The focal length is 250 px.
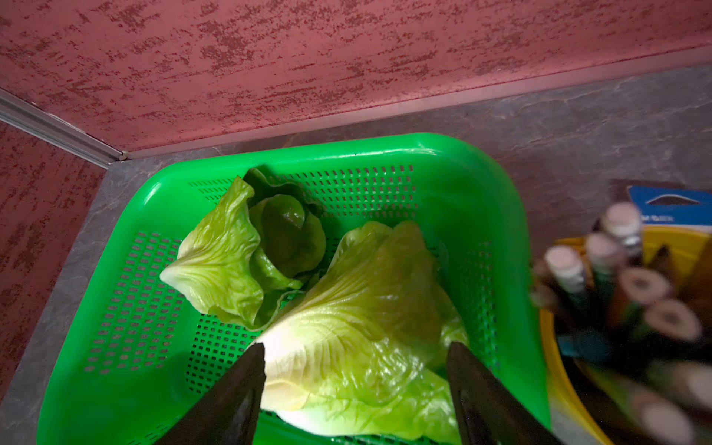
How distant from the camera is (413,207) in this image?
236 millimetres

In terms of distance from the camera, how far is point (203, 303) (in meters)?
0.226

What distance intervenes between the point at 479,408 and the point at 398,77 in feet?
1.051

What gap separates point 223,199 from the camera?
219 mm

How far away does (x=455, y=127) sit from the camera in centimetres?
28.6

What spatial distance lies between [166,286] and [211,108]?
256 mm

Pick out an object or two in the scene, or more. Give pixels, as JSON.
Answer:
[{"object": "blue-labelled packet", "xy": [670, 210]}]

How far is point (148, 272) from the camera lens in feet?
0.919

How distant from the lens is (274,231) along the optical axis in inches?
8.26

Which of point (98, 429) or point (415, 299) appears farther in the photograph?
point (98, 429)

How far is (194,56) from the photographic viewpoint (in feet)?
1.018

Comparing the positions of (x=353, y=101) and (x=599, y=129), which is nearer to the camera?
(x=599, y=129)

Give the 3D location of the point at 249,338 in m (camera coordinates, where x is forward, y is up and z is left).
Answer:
(0.274, -0.123, 0.111)

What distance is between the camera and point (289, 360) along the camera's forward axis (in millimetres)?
172

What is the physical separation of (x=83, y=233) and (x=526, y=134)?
28.03 inches

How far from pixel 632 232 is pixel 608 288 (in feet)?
0.048

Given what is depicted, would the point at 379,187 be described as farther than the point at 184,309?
No

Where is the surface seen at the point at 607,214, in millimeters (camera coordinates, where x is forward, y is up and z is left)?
(66, 1, -68)
